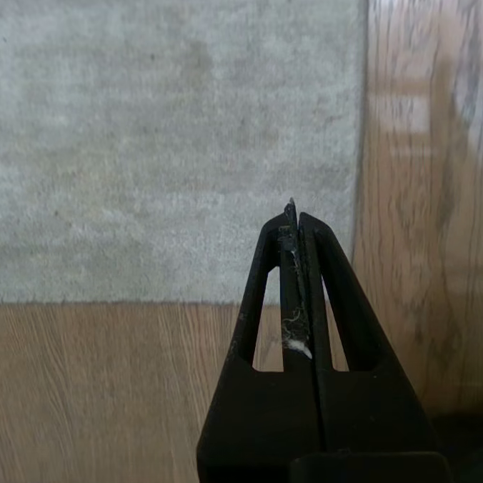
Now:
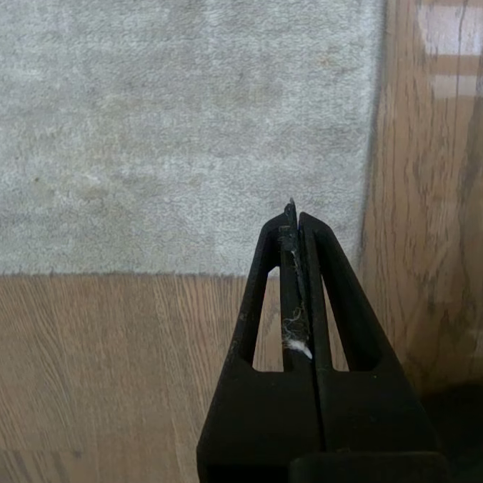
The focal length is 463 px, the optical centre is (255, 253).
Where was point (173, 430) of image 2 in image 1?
[172, 461]
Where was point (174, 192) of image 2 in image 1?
[181, 225]
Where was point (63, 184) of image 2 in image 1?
[79, 218]
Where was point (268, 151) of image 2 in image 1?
[265, 188]
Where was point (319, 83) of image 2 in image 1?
[311, 129]
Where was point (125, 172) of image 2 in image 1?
[136, 207]
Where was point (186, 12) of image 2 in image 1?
[196, 69]
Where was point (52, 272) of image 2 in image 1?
[64, 300]
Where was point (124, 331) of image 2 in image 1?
[129, 358]
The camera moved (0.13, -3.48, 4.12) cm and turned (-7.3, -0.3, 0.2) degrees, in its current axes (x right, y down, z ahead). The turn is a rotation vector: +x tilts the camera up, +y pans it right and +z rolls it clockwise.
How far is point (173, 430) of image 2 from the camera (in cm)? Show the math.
Same point in image 1: (172, 461)
Lens distortion: small
With the camera's turn undone = (172, 461) rotated by (7.3, 0.3, -0.2) degrees = (179, 394)
Parallax in y = 394 − 430 = -36 px
Pixels from centre = 394 − 253 = 141 px
Depth = (focal length × move down − pixels from centre × move ahead) / parallax = (463 × (-3.48) − 141 × 4.12) / (-36) = (-1611.24 − 580.92) / (-36) = -2192.16 / (-36) = 60.9 cm
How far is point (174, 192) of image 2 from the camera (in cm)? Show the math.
Same point in image 1: (181, 225)
Lens distortion: small
With the camera's turn undone = (181, 225) rotated by (7.3, 0.3, -0.2) degrees = (182, 165)
Parallax in y = 165 − 192 = -27 px
Pixels from centre = 165 − 253 = -88 px
Depth = (focal length × move down − pixels from centre × move ahead) / parallax = (463 × (-3.48) − (-88) × 4.12) / (-27) = (-1611.24 − (-362.56)) / (-27) = -1248.68 / (-27) = 46.2 cm
